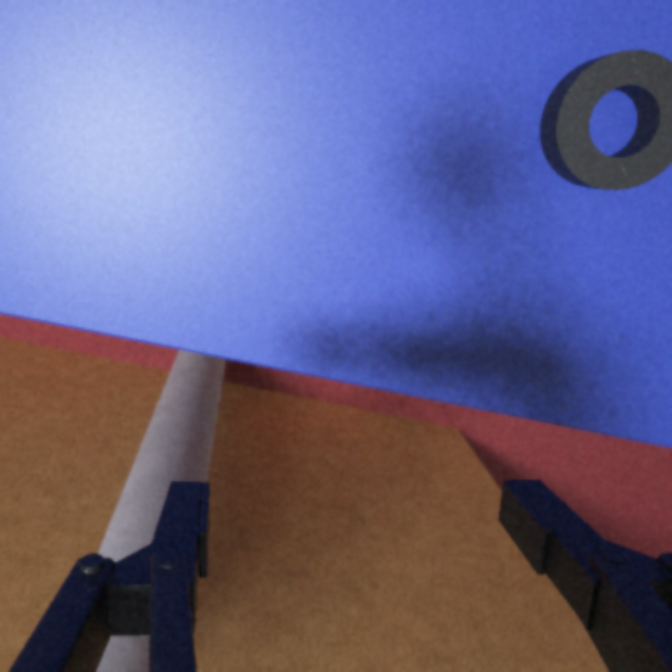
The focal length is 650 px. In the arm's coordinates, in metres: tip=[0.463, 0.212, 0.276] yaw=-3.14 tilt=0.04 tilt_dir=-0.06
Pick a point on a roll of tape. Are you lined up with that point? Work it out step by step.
Roll of tape: at (651, 132)
Spot straight below the gripper: (305, 317)
Offset right in the image ~ 0.159 m
Offset up in the image ~ 0.096 m
Image right, in the arm's axes = (cos(yaw), sin(yaw)) = (cos(-3.14), sin(-3.14)) = (-1.000, -0.002)
Image up, in the arm's axes = (-sin(yaw), cos(yaw)) = (0.002, -1.000)
Move = offset right * image right + offset up * image up = 0.159 * (-1.000, -0.002) + 0.096 * (0.002, -1.000) = (-0.159, -0.096) m
New position = tip + move = (0.463, 0.212) + (-0.159, -0.096) = (0.304, 0.116) m
Length of the move = sqrt((-0.159)**2 + (-0.096)**2) = 0.186 m
Lined up (within 0.02 m)? 0.186 >= 0.02, so no
